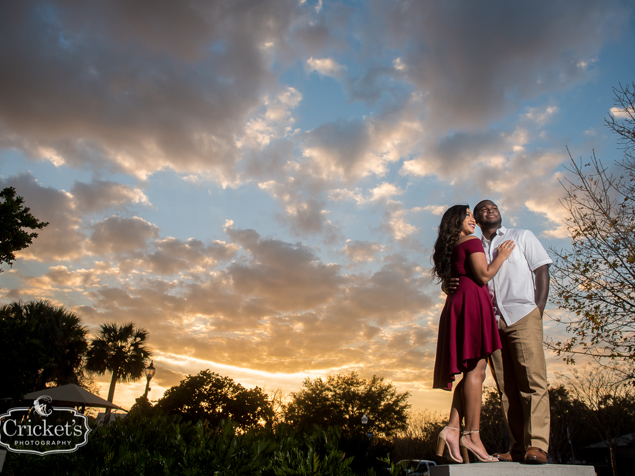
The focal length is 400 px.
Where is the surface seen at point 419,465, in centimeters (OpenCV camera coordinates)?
(90, 199, 347)

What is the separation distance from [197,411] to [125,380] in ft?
29.6

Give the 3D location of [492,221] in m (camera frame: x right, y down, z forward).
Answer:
(1.77, -0.17, 3.99)

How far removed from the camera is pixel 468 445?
3.16 metres

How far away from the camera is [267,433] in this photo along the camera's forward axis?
4.00 m

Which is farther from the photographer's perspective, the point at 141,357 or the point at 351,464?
the point at 141,357

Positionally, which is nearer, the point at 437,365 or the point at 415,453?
the point at 437,365

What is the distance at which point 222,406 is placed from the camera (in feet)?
106

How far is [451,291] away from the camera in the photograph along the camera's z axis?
3734 mm

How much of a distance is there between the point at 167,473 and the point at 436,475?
1911 millimetres

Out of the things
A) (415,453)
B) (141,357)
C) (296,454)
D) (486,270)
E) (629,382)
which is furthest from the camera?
(415,453)

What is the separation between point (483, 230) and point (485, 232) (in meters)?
0.04

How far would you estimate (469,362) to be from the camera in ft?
11.0

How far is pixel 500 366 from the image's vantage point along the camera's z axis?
355 cm

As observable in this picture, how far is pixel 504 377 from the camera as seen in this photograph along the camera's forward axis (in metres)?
3.54

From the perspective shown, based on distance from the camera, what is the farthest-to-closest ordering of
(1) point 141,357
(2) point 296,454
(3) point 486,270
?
(1) point 141,357 → (3) point 486,270 → (2) point 296,454

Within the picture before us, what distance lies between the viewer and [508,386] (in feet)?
11.5

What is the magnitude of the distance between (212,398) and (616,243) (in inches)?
1215

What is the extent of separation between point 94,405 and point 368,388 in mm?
26546

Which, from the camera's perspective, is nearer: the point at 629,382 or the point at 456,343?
the point at 456,343

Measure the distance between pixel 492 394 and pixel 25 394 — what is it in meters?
31.8

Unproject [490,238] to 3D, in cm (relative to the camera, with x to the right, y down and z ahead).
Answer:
(176, 1, 399)

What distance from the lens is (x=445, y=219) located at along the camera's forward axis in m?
3.98
